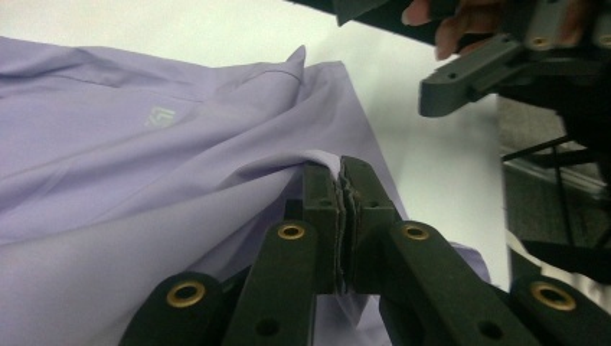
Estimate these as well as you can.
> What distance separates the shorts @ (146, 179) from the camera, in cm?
About 21.1 cm
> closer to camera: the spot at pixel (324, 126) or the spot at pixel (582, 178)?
The spot at pixel (324, 126)
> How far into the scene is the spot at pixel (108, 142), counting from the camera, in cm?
About 23.2 cm
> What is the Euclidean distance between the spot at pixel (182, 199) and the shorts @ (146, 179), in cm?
About 3.8 cm
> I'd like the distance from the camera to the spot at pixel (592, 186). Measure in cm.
About 110.1 cm
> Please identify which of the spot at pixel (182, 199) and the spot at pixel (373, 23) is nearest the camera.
The spot at pixel (182, 199)
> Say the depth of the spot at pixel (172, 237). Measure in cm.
About 15.4 cm
